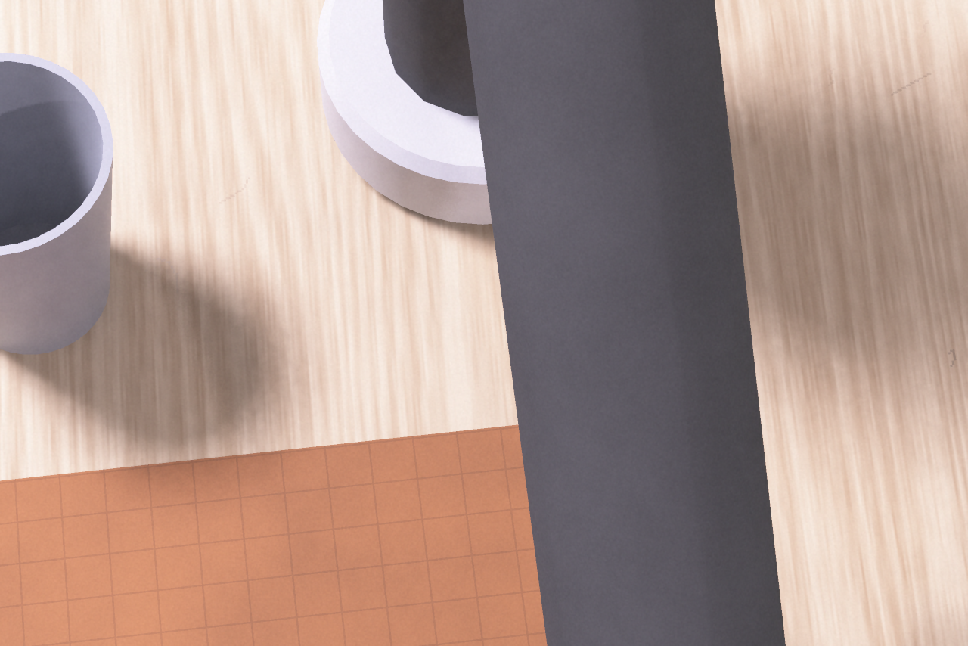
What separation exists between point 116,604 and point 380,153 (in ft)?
0.55

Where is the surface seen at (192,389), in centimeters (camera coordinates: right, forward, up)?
(-9.3, 101.4, -2.1)

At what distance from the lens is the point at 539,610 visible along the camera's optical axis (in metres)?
0.98

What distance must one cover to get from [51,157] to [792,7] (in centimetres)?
25.8

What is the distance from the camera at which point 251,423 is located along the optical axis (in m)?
1.01

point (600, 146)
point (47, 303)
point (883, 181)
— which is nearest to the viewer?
point (600, 146)

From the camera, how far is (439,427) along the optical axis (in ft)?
3.31

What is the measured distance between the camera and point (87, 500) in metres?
1.00

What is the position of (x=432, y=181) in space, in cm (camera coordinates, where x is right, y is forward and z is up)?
(-1.7, 101.5, 4.5)

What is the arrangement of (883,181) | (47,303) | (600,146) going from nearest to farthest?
(600,146) < (47,303) < (883,181)

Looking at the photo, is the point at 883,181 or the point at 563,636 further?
the point at 883,181

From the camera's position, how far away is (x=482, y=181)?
101.1cm

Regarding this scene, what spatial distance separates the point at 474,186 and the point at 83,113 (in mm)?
129

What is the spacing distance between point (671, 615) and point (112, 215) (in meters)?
0.31

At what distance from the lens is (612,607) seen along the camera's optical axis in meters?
0.81

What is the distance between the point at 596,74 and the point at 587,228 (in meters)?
0.04

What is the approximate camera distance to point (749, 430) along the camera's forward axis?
812 millimetres

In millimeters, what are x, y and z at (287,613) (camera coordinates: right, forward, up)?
(-61, 979, -89)

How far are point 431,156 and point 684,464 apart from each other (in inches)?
9.47

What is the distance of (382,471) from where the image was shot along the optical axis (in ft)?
3.28

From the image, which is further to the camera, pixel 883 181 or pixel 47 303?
pixel 883 181

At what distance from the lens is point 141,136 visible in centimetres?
105.5
